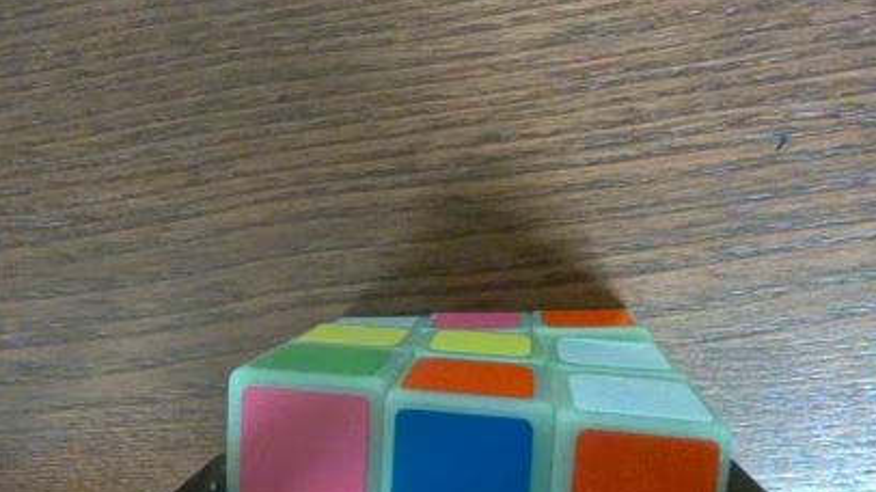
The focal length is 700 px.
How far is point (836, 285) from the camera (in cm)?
12.5
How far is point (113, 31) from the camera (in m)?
0.14
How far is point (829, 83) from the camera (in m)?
0.12
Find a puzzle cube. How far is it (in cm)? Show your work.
Location: (641, 462)
Opposite edges: (553, 476), (723, 483)
Size in the image = sqrt((723 - 553)**2 + (483 - 476)**2) = 170 px
Actual size ~ 1.8 cm
Distance from the camera = focal length * actual size / size in the image = 700 * 1.8 / 170 = 7.4 cm
